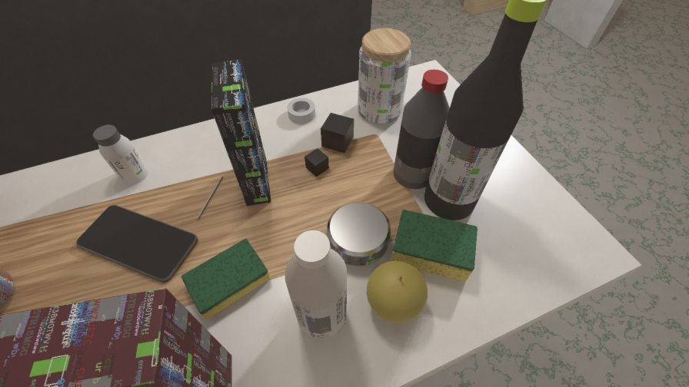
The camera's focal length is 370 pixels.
Tell me the distance from the camera to the can at (359, 233). Answer: approx. 18.8 inches
Compute the depth of the phone at (138, 243) in camera coordinates. Answer: approx. 19.7 inches
What's the as-the-crow-flies distance from the can at (359, 233) to the phone at (138, 243)? Answer: approx. 11.9 inches
Distance of point (290, 81) from the lens? Answer: approx. 41.8 inches
How far does point (129, 150) lie from the point of view of this shot? Answer: approx. 21.1 inches
Is the bottle at (482, 117) at less than 21 inches from the camera? Yes or no? Answer: yes
